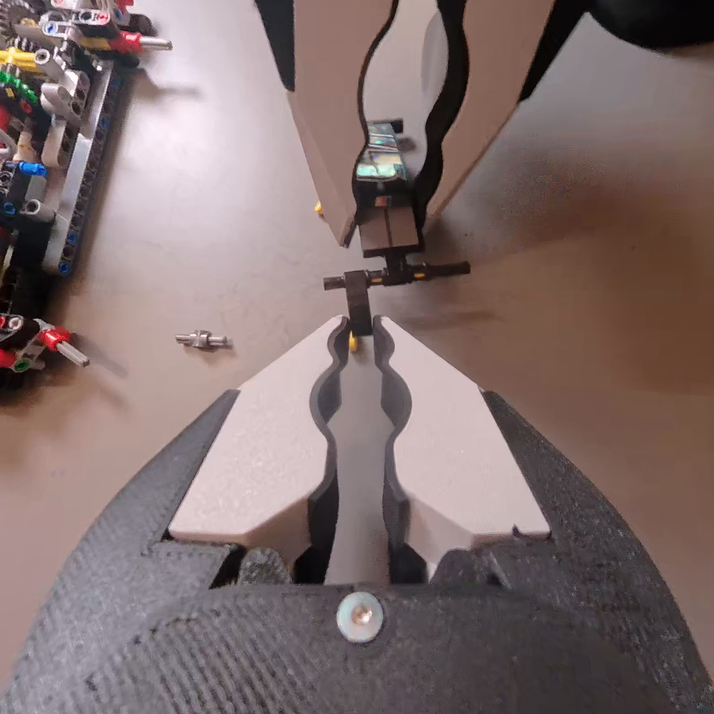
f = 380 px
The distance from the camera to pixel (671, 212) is one hundred eighty-four millimetres.
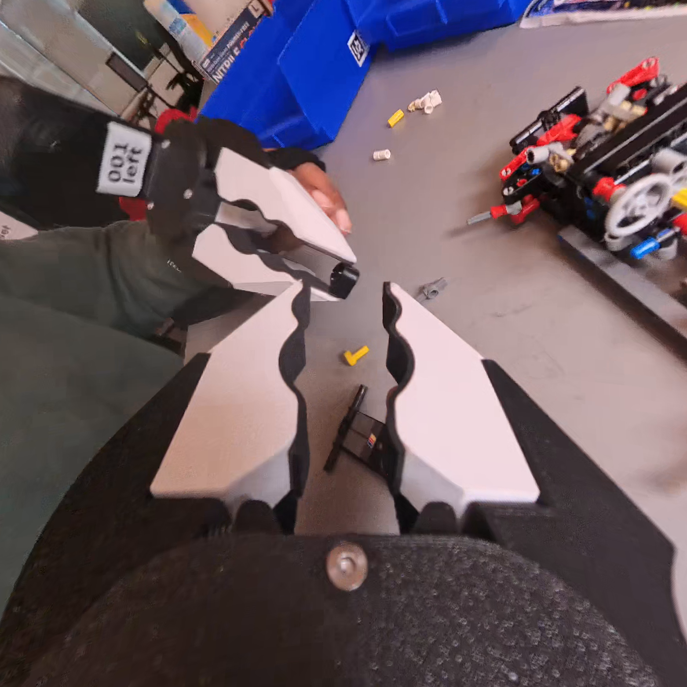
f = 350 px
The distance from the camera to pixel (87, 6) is four thousand one hundred thirty-eight millimetres.
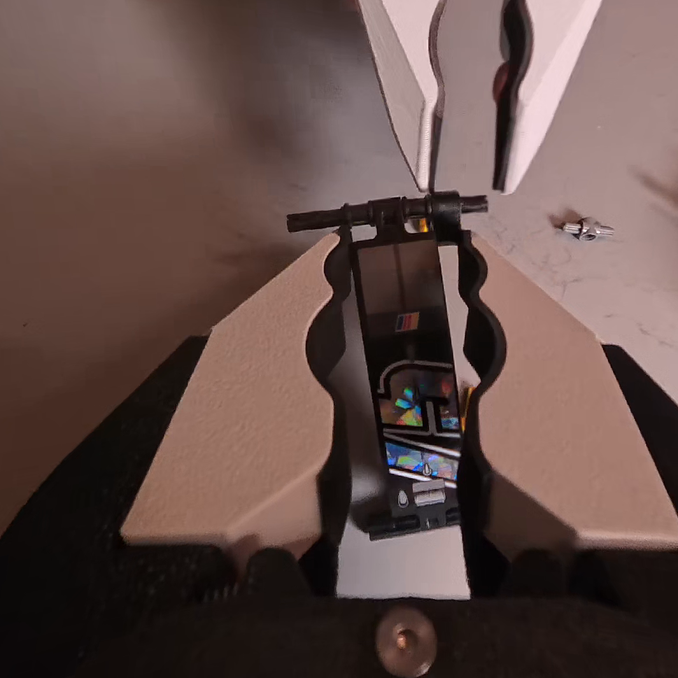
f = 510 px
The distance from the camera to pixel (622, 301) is one hundred ninety-eight millimetres.
